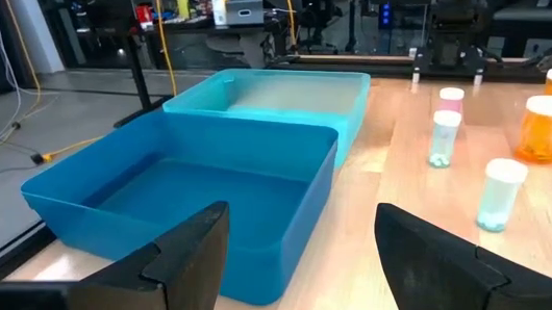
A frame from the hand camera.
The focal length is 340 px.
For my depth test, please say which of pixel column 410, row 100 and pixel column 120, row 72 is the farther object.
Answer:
Pixel column 120, row 72
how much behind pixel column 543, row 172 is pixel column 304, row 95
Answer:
18.9 cm
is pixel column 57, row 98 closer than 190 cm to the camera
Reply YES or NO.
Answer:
NO
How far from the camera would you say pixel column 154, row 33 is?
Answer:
235.3 cm
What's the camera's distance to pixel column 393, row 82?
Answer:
66.9 cm
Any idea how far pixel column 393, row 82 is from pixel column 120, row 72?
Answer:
467.7 cm
